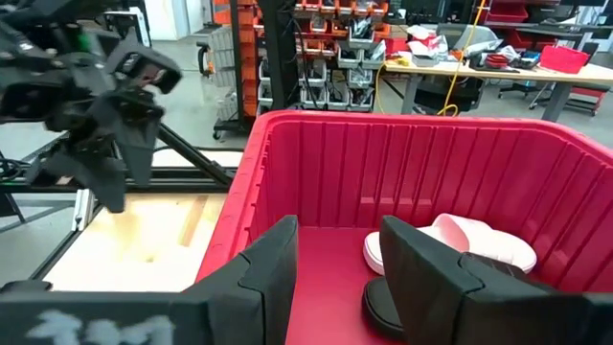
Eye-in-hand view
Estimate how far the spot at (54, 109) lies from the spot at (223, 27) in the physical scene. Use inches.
Approximately 95.2 in.
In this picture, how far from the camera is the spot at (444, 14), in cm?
Approximately 368.0 cm.
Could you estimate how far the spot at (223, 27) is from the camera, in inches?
Approximately 94.0 in.
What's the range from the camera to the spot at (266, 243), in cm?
Approximately 7.9 cm.
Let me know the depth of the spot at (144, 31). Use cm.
Approximately 483.8 cm.
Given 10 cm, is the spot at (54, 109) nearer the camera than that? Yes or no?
No.
